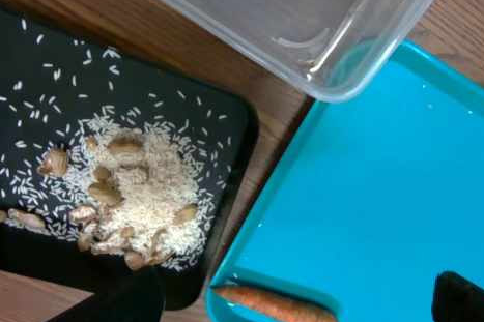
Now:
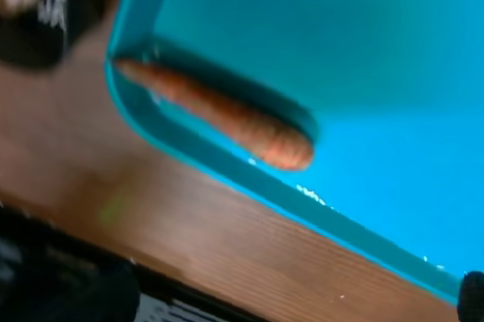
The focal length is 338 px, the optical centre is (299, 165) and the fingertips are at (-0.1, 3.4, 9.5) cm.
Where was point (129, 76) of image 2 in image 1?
[224, 298]
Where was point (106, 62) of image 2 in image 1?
[207, 292]
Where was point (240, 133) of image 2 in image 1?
[295, 321]
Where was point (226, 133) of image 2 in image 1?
out of view
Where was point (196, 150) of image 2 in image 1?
out of view
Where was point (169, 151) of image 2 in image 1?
out of view
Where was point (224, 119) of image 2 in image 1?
[284, 315]
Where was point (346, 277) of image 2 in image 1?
out of view
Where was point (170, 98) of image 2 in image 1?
[248, 307]
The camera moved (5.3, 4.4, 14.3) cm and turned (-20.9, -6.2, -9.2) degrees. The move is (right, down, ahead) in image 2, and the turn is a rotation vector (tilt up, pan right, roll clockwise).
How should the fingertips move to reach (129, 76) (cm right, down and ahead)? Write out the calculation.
Same point in image 1: (224, 298)
Lens distortion: small
With the camera's turn undone = (224, 298) rotated by (20.9, 6.2, 9.2) degrees = (256, 158)
Disparity in x = 256 - 129 = 127 px
Pixels from centre = 256 - 299 = -43 px
Depth = (focal length × move right - pixels from centre × move ahead) / disparity = (338 × 5.3 - (-43) × 14.3) / 127 = (1791.4 - (-614.9)) / 127 = 2406.3 / 127 = 18.9 cm
Right of the camera ≈ -9.6 cm
Down from the camera ≈ -5.1 cm
From the fingertips = (right, down, depth) - fingertips = (-9.6, -5.1, 18.9) - (-0.1, 3.4, 9.5) = (-9.5, -8.5, 9.4) cm
Is that point where the fingertips would close? no
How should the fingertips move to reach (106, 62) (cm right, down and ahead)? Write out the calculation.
Same point in image 1: (207, 292)
Lens distortion: small
With the camera's turn undone = (207, 292) rotated by (20.9, 6.2, 9.2) degrees = (242, 150)
Disparity in x = 242 - 106 = 136 px
Pixels from centre = 242 - 299 = -57 px
Depth = (focal length × move right - pixels from centre × move ahead) / disparity = (338 × 5.3 - (-57) × 14.3) / 136 = (1791.4 - (-815.1)) / 136 = 2606.5 / 136 = 19.2 cm
Right of the camera ≈ -11.2 cm
Down from the camera ≈ -5.9 cm
From the fingertips = (right, down, depth) - fingertips = (-11.2, -5.9, 19.2) - (-0.1, 3.4, 9.5) = (-11.1, -9.3, 9.7) cm
Is that point where the fingertips would close? no
